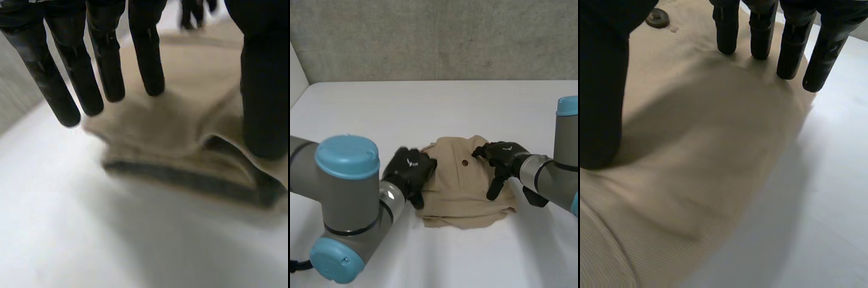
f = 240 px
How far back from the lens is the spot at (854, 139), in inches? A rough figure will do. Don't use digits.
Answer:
twelve inches
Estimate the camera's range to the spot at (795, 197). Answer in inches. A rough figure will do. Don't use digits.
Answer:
nine inches
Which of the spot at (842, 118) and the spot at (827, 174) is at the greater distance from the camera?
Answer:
the spot at (842, 118)
